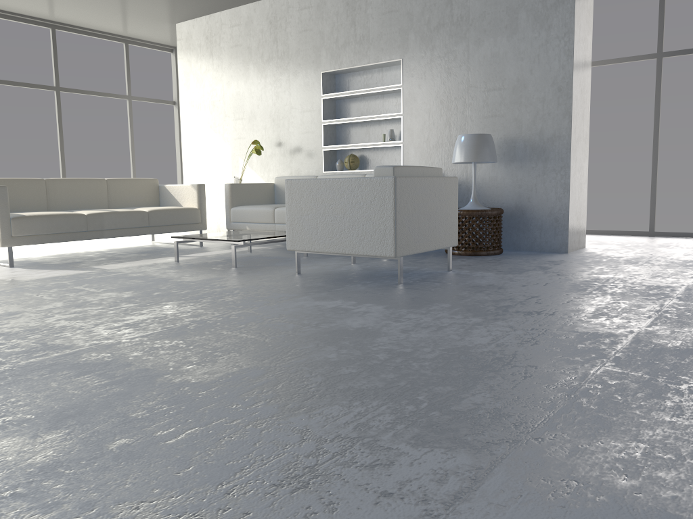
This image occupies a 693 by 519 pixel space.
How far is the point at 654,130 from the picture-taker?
19.1 feet

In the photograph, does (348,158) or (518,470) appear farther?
(348,158)

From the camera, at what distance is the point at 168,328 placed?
2.36 m

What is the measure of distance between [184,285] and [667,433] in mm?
2665

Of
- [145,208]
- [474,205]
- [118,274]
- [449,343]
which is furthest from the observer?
[145,208]

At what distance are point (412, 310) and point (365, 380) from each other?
0.97 m

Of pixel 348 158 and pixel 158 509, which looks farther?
pixel 348 158

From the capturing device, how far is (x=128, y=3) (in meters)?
6.34

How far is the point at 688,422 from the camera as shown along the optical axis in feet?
4.47

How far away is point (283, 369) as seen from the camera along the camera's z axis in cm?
181

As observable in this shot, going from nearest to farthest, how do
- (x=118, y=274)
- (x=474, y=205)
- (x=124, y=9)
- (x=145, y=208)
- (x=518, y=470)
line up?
(x=518, y=470) → (x=118, y=274) → (x=474, y=205) → (x=145, y=208) → (x=124, y=9)

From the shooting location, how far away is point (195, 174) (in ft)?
23.7

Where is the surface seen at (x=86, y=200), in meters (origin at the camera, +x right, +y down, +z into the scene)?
(-2.33, -0.53, 5.39)

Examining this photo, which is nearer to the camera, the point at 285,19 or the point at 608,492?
the point at 608,492

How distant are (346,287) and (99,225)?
8.51ft

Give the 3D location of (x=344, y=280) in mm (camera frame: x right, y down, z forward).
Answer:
(-10, 124, 3484)

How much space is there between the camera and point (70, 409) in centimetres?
150

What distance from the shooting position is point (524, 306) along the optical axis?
8.77 feet

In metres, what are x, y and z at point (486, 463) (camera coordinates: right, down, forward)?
(0.27, 0.40, 1.17)

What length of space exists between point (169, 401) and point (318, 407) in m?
0.39

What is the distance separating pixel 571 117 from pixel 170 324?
348 centimetres

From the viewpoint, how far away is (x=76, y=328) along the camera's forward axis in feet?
7.85

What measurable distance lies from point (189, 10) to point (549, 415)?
6446mm
